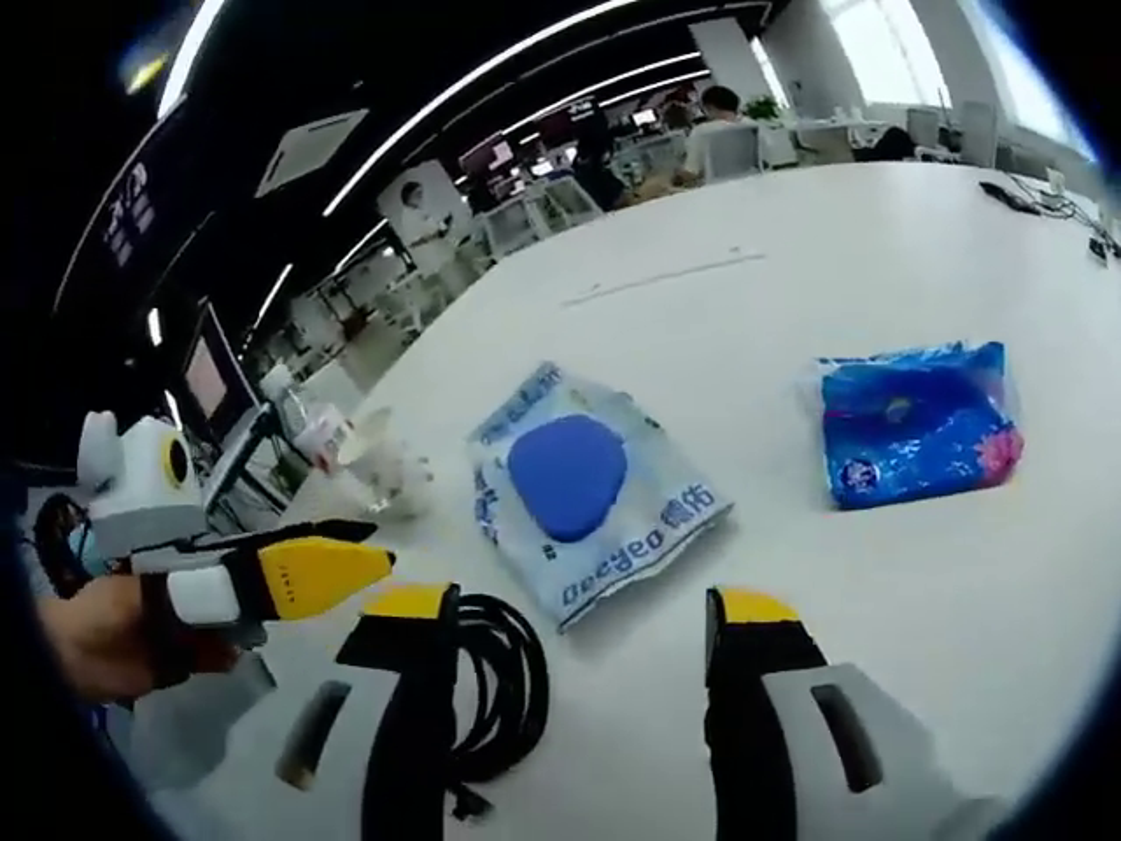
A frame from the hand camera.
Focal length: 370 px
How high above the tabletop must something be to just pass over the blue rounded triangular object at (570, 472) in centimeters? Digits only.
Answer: 1.5
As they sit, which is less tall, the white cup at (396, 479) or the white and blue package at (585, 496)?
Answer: white and blue package
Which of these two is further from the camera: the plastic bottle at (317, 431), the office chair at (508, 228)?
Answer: office chair
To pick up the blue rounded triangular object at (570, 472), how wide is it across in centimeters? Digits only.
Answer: 7.1
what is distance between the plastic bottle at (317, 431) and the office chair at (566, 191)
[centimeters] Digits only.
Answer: 228.1
